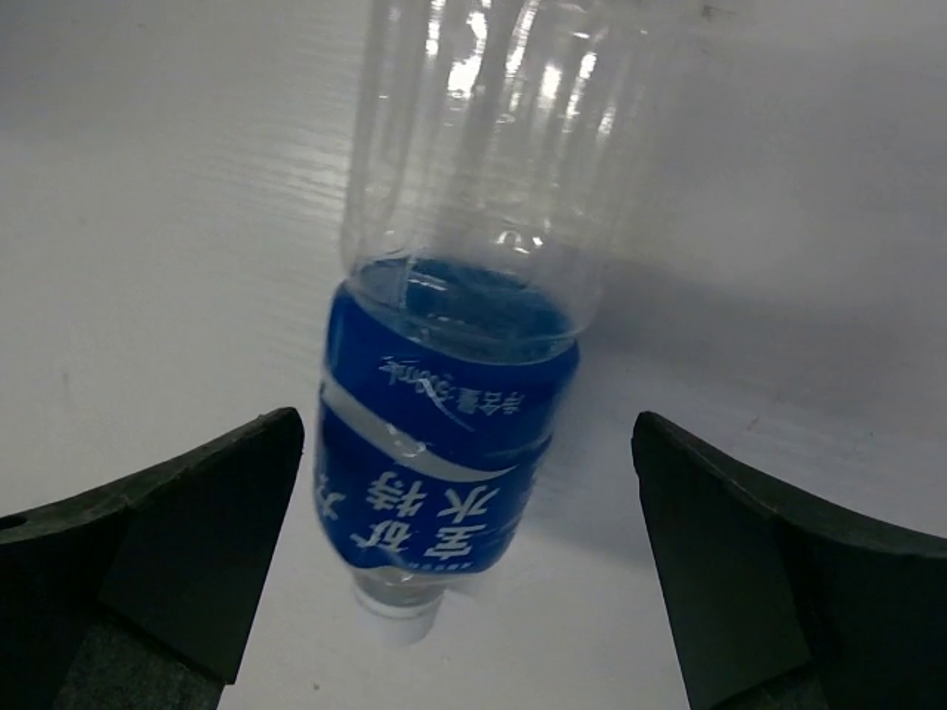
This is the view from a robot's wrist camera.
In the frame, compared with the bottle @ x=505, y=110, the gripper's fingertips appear lower.
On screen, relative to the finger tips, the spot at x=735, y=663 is lower.
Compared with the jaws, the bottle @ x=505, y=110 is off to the right.
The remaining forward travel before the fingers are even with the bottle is 8 cm.
